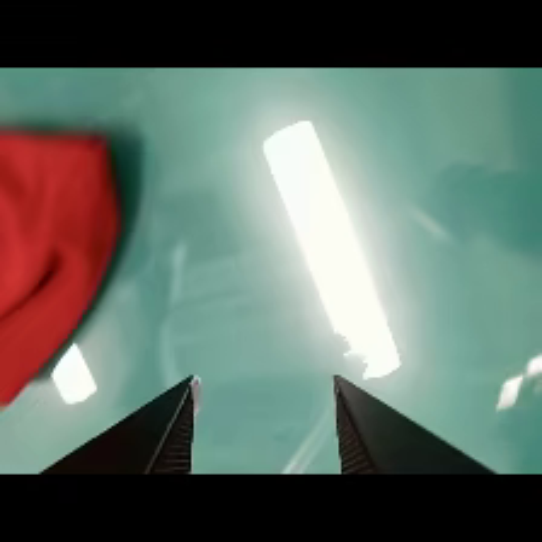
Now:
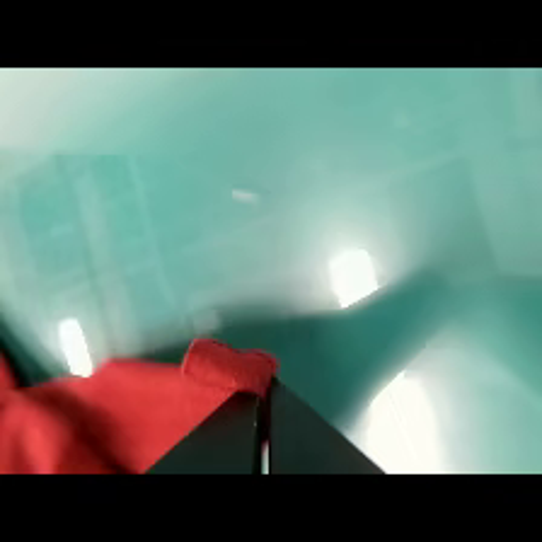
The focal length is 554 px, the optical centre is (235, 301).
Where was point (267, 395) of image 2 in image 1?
on the gripper
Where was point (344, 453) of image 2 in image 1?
on the gripper
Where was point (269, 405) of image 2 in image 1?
on the gripper
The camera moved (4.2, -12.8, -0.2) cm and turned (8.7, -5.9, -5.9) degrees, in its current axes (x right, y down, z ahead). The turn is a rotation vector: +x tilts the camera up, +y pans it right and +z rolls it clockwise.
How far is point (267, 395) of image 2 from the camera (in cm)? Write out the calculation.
Match in image 1: it moves with the camera, so can't triangulate
Depth by eye: about 14.9 cm
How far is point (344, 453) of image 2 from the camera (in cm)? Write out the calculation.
Match in image 1: it moves with the camera, so can't triangulate
Depth by eye: about 11.3 cm
